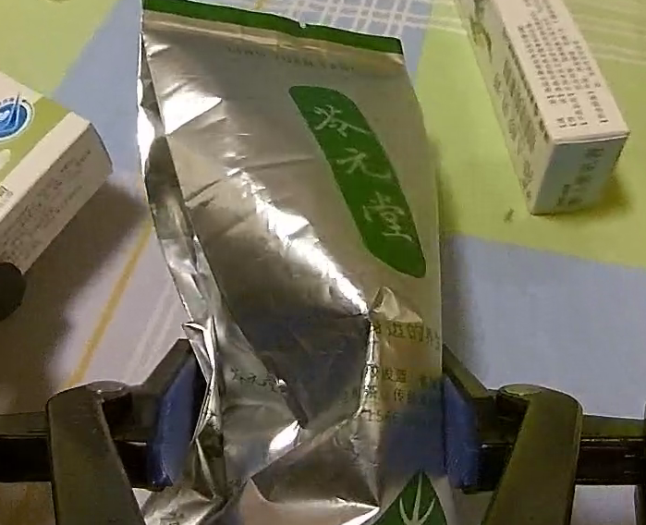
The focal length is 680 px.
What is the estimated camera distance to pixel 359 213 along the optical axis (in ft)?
0.421

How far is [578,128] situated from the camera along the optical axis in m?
0.194

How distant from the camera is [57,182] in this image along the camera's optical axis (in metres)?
0.202

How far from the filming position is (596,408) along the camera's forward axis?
19.2cm

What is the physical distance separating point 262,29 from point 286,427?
0.089 m

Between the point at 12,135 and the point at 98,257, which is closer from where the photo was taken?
the point at 12,135

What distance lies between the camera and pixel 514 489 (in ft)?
0.239

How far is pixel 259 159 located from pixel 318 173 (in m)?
0.012

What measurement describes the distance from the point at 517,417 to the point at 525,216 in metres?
0.139

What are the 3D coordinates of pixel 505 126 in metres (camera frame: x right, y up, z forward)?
(0.066, 0.048, 0.239)

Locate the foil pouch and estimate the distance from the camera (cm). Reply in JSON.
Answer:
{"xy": [296, 191], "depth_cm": 12.7}

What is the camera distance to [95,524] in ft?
0.213

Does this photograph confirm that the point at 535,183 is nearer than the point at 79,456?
No

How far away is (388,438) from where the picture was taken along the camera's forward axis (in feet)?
0.366

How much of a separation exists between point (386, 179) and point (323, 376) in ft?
0.141

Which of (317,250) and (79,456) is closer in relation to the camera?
(79,456)

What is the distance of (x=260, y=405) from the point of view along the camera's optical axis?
11.8cm

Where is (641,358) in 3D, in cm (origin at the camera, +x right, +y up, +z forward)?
(9.9, -3.1, 19.8)
